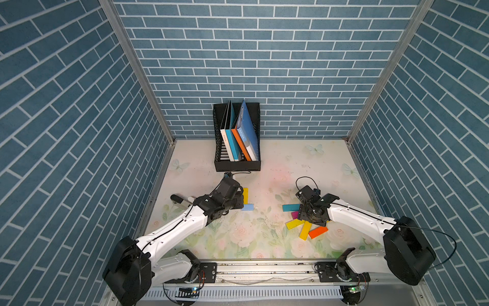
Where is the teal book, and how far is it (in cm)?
(232, 140), 89.8 cm
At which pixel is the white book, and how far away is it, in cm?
(224, 133), 86.0 cm
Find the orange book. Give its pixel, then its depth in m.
(236, 133), 0.878 m
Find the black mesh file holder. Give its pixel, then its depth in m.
(221, 161), 1.097 m
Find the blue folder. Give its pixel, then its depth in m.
(247, 131), 1.045 m
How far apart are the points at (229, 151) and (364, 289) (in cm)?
79.3
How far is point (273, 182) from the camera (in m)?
1.059
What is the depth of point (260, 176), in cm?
105.7
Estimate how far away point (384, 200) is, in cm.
96.3
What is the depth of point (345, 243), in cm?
83.9
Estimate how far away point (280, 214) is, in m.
0.917
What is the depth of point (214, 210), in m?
0.575
